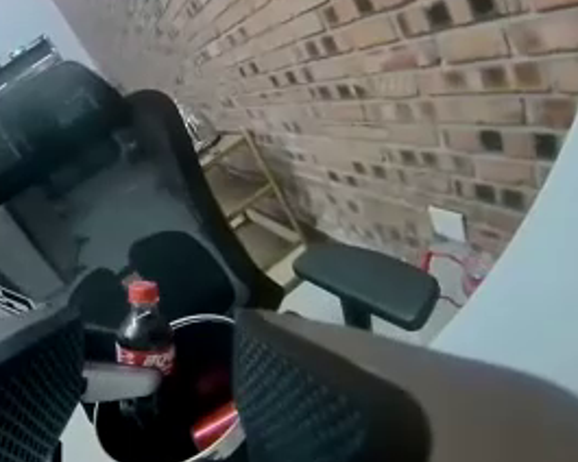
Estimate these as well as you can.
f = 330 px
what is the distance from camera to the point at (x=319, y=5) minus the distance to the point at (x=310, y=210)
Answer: -0.83 m
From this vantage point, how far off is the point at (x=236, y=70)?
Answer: 1.10 m
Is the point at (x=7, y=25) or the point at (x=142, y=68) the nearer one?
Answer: the point at (x=142, y=68)
